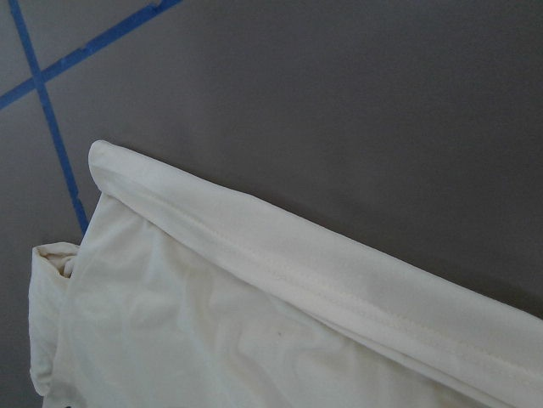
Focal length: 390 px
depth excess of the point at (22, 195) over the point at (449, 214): 124 millimetres
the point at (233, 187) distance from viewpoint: 269 millimetres
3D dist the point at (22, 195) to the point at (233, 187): 209 millimetres
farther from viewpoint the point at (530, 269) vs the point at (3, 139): the point at (3, 139)
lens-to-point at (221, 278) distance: 266 millimetres
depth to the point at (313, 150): 246 millimetres
